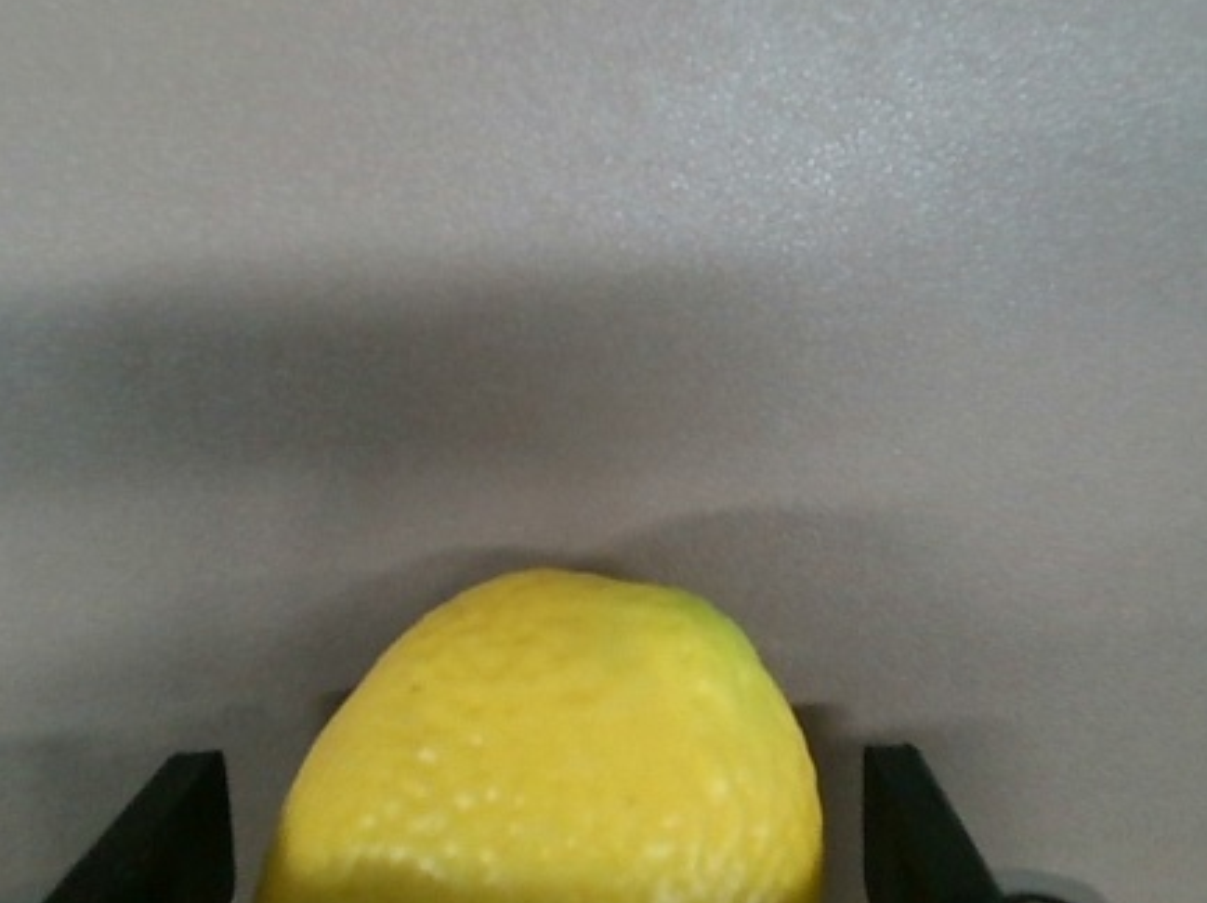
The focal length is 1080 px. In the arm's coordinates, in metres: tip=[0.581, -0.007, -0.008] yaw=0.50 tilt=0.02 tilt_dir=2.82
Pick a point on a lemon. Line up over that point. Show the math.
Lemon: at (533, 815)
Where the gripper would land: (549, 764)
Error right in the picture ≈ 0.003 m
Error up in the picture ≈ 0.020 m, ignoring height (the point only appears below the landing spot because of the viewpoint)
Picture right, in the arm's axes = (cos(yaw), sin(yaw)) = (cos(0.50), sin(0.50)) = (0.878, 0.479)
Picture up, in the arm's axes = (-sin(yaw), cos(yaw)) = (-0.479, 0.878)
Move = error right × picture right + error up × picture up = 0.003 × (0.878, 0.479) + 0.020 × (-0.479, 0.878) = (-0.007, 0.019) m
Target = tip + move = (0.581, -0.007) + (-0.007, 0.019) = (0.574, 0.012) m
Length of the move = √((-0.007)² + 0.019²) = 0.02025 m
Lined up to begin with (within 0.02 m)? 0.02025 ≥ 0.02, so no
